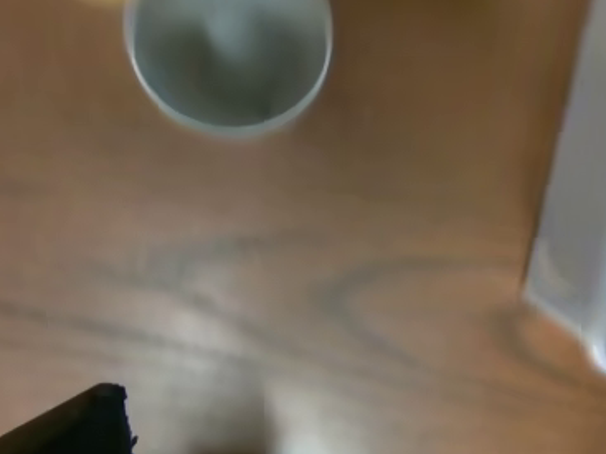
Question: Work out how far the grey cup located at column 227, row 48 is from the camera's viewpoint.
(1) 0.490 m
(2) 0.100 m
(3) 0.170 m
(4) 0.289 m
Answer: 4

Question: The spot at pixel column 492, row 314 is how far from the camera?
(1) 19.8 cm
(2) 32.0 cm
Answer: 2

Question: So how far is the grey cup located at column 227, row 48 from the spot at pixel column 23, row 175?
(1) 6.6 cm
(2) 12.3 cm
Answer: 2

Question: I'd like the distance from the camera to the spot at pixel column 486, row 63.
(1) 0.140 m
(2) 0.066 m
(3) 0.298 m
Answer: 3

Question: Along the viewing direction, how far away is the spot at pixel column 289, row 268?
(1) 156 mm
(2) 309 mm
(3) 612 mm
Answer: 2

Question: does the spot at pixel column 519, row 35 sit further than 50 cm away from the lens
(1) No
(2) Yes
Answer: 1

